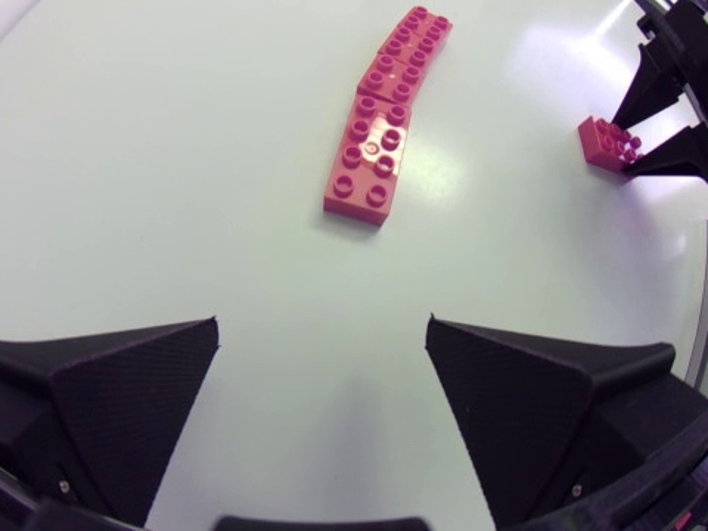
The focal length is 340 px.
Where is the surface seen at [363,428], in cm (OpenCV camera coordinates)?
(0.6, 8.1, 15.4)

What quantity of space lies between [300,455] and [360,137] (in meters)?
0.160

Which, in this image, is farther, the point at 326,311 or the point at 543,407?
the point at 326,311

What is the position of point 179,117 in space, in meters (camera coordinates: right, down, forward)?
(-0.105, -0.090, 0.169)

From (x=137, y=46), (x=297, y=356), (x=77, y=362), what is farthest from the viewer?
(x=137, y=46)

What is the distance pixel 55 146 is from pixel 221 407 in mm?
215

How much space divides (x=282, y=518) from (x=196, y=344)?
0.408 feet

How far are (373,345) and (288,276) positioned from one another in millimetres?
54

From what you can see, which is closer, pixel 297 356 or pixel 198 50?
pixel 297 356

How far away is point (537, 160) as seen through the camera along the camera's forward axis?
189 millimetres

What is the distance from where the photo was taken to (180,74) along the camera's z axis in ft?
0.572

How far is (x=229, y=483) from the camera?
141 millimetres

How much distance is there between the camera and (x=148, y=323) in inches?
5.89

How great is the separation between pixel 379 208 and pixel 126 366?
123 millimetres

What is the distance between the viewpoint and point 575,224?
185 mm

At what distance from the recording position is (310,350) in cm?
15.7

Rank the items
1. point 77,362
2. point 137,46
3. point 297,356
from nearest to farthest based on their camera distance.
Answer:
1. point 77,362
2. point 297,356
3. point 137,46

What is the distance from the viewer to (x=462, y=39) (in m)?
0.202

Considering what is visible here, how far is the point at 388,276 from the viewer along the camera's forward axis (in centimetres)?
16.7

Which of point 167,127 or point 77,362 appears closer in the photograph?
point 77,362

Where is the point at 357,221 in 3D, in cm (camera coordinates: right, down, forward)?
(0.2, -2.2, 16.9)

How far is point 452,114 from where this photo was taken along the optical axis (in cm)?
18.7

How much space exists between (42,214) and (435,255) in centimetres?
25.2
